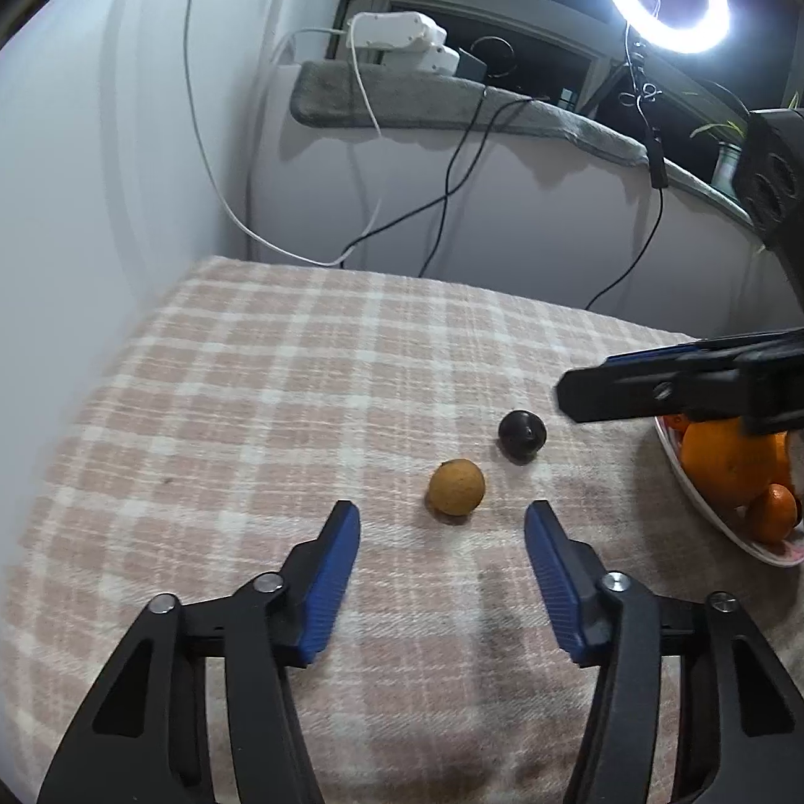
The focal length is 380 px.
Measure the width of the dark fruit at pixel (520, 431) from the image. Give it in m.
approx. 0.025 m

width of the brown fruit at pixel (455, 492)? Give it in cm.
approx. 2.4 cm

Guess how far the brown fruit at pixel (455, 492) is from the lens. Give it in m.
approx. 0.154 m

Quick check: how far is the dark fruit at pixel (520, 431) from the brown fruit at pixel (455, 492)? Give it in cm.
approx. 5.5 cm

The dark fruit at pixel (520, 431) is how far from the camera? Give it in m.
approx. 0.190 m

